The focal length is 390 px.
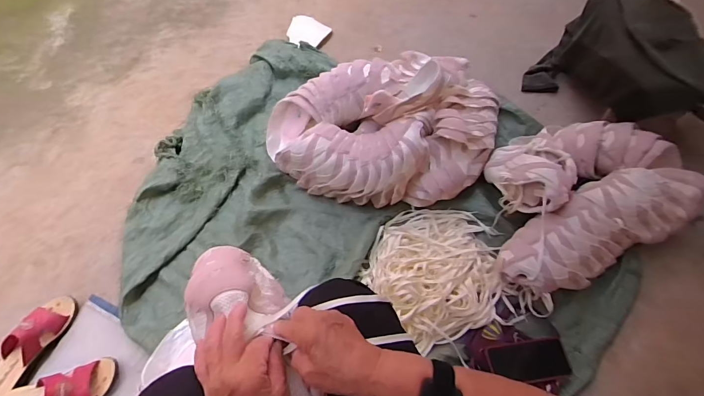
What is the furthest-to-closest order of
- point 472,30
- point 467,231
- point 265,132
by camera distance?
point 472,30 → point 265,132 → point 467,231

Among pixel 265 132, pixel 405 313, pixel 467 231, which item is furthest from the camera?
pixel 265 132

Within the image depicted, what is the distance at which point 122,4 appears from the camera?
5.015 feet

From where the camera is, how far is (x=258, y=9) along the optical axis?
4.896 feet

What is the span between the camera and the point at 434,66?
97.7cm

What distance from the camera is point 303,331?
0.374 metres

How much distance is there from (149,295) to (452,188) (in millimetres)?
793

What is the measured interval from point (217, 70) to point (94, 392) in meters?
0.991

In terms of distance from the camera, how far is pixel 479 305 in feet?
2.868

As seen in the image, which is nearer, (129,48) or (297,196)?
(297,196)

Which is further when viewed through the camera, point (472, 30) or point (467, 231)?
point (472, 30)

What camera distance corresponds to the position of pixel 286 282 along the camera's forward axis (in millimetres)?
959

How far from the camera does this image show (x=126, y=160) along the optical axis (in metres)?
1.161

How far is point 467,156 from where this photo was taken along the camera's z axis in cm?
96.7

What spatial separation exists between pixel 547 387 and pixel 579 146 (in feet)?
2.008

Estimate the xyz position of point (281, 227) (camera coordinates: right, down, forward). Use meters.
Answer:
(-0.186, 0.077, 1.038)

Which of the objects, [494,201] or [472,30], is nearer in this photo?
[494,201]

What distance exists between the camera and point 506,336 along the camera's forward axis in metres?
0.869

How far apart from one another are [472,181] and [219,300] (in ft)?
2.538

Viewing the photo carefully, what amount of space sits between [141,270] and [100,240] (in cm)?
17.1

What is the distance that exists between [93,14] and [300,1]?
0.785 metres

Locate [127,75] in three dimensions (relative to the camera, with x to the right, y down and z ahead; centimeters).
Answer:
(-77.0, -42.1, 136.1)

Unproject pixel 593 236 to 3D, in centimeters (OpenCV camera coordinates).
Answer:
(55.7, 8.9, 89.6)
